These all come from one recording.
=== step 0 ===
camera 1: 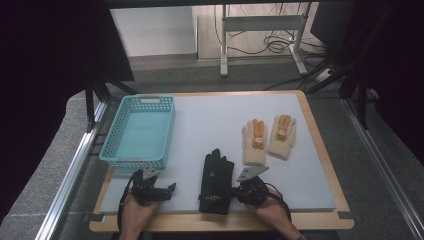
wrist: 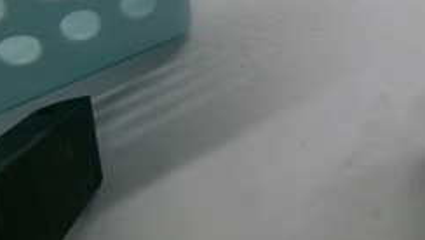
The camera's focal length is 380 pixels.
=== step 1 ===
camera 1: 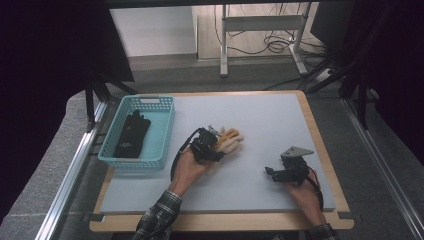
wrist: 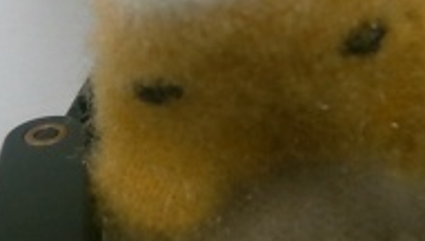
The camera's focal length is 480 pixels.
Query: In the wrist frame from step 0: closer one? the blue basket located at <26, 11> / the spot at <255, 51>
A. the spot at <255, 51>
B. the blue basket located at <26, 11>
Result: B
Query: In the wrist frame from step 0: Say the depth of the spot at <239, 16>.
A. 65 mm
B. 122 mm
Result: B
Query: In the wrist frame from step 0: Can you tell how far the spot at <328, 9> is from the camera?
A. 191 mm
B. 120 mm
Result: B
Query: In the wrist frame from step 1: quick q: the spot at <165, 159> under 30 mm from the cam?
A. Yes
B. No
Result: B
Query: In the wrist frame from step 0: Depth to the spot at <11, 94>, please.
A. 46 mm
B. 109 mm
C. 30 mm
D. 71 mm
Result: B
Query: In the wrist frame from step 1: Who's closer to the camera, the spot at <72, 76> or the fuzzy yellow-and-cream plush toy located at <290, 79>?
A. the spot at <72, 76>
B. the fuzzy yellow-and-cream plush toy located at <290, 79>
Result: B
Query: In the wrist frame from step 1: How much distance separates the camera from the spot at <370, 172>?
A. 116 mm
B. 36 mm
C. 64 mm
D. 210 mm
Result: C
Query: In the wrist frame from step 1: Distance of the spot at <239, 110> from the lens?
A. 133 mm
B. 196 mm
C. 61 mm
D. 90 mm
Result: C
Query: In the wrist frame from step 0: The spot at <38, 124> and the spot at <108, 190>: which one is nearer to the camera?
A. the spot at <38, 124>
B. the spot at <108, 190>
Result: A
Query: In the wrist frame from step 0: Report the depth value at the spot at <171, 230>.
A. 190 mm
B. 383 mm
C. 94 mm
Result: C
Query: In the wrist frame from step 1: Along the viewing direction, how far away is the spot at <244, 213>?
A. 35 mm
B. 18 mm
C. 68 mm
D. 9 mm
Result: C
